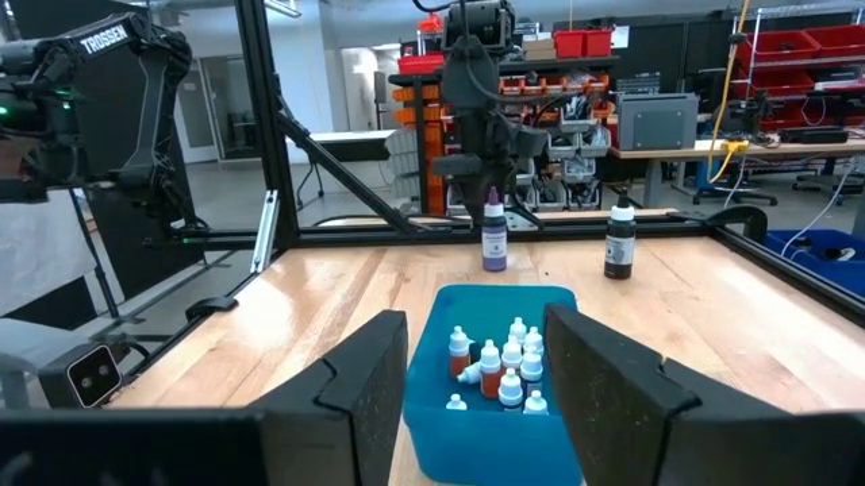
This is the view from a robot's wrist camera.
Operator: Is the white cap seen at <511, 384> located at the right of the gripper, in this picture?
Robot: yes
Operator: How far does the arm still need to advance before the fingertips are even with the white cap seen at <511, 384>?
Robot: 19.3 centimetres or so.
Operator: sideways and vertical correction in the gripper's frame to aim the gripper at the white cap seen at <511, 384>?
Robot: Move the gripper 4.8 centimetres right and 17.1 centimetres down.
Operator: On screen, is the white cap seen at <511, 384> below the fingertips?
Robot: Yes.
